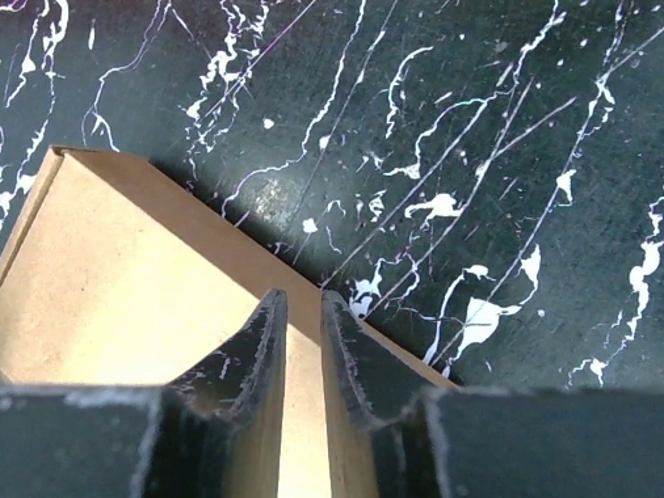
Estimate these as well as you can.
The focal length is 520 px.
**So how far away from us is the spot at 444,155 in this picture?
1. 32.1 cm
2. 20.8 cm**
2.

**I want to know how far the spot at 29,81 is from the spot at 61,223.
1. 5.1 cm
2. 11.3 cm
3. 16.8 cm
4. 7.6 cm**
2.

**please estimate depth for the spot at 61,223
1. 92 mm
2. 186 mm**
2.

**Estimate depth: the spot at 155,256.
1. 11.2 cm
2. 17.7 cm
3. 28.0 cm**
2.

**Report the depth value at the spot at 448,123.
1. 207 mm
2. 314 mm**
1.

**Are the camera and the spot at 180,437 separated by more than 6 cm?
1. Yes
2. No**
2.

